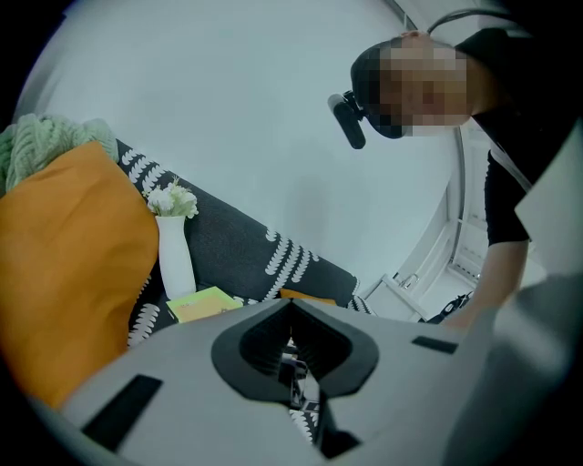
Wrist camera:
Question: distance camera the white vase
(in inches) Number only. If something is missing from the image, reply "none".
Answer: 11.7

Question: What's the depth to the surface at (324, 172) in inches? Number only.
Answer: 22.4

